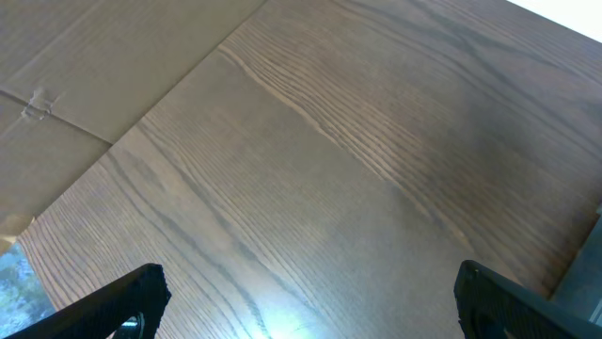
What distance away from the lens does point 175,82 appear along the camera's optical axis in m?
0.534

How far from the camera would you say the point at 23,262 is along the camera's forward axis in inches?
18.71

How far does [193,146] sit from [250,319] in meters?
0.270

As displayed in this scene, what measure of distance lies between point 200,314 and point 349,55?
43.8cm

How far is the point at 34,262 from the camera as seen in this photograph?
471mm

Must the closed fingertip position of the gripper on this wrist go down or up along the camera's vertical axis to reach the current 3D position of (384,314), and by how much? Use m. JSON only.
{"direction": "down", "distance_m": 0.138}

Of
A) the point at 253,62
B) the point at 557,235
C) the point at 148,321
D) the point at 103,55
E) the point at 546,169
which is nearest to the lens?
the point at 148,321

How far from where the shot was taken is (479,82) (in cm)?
43.7

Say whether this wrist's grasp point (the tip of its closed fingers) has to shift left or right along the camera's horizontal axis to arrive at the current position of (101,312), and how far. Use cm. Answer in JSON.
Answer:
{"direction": "left", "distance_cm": 4.7}

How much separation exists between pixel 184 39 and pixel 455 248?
50.7 centimetres

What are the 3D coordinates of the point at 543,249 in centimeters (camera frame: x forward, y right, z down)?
(35.6, 28.2, 9.3)

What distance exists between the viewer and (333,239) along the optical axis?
0.401 meters

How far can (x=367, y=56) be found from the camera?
0.483 metres

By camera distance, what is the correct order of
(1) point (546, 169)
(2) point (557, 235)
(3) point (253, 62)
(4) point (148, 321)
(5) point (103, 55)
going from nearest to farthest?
1. (4) point (148, 321)
2. (2) point (557, 235)
3. (1) point (546, 169)
4. (5) point (103, 55)
5. (3) point (253, 62)

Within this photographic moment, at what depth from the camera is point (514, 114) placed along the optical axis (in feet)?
1.355

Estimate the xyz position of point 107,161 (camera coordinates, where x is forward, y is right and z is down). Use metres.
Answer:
(0.506, -0.327, -0.014)

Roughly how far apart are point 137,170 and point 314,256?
0.316 meters

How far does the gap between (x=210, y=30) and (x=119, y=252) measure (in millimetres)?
384

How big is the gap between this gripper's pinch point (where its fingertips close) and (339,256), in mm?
311

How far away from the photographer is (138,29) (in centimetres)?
43.6

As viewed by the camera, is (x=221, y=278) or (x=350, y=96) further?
(x=350, y=96)

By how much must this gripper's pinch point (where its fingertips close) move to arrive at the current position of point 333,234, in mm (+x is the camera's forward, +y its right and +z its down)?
(308, 40, 50)

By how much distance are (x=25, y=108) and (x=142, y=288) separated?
460 millimetres

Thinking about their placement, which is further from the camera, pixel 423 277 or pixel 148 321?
pixel 423 277

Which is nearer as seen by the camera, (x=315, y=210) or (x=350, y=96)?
(x=315, y=210)

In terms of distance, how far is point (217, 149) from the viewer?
0.476 metres

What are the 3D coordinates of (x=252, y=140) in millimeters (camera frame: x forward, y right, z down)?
(469, -78, -45)
